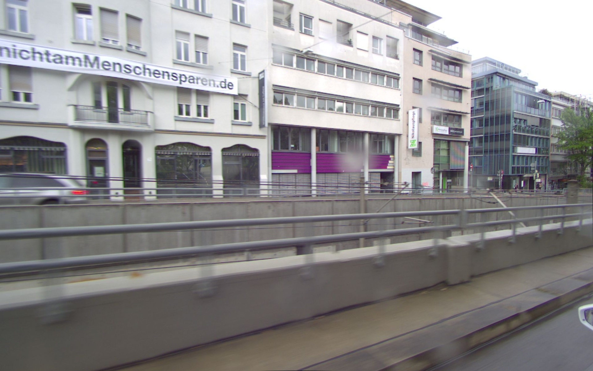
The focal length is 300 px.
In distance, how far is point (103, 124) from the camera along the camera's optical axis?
1742 centimetres

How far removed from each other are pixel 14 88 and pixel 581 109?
69361mm

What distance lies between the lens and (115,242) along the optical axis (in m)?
9.20

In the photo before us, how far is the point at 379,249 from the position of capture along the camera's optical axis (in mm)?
15050

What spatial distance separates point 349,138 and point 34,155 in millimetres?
28927

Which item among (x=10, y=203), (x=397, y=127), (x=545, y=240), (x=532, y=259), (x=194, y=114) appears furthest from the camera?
(x=397, y=127)

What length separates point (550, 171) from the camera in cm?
5609

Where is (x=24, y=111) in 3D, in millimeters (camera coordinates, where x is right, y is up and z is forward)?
(-14613, 3925, 16202)

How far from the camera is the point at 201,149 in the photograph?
21138mm

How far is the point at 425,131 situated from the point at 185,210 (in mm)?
31729

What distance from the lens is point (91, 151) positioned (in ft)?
58.9

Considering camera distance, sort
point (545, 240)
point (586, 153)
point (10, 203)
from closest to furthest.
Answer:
point (545, 240), point (10, 203), point (586, 153)

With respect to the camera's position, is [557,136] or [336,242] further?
[557,136]

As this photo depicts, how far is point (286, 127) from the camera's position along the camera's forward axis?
28.6m

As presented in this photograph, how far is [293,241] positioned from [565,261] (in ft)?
28.6

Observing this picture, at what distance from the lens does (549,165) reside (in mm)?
56161

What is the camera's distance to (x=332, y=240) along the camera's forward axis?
1354 cm

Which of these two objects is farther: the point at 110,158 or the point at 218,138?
the point at 218,138

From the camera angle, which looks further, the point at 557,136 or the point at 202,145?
the point at 557,136

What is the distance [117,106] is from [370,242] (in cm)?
1686

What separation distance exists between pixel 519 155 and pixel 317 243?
51332 millimetres

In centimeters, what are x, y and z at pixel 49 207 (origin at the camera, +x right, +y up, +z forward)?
(-687, -53, 838)

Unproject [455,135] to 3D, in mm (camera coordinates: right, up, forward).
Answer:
(19840, 6288, 38453)
